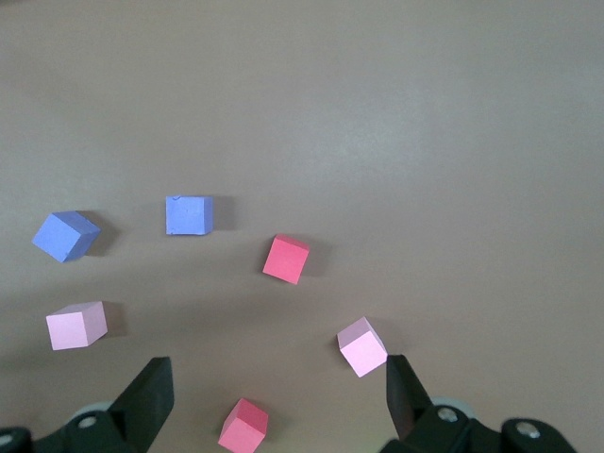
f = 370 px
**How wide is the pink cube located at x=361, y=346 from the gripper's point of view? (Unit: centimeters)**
About 6.3 centimeters

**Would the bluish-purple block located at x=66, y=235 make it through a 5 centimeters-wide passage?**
Nope

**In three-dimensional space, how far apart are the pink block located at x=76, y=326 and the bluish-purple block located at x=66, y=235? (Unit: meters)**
About 0.150 meters

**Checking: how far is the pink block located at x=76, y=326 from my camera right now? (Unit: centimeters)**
About 59.3 centimeters

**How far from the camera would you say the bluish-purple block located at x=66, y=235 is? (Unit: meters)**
About 0.579 meters

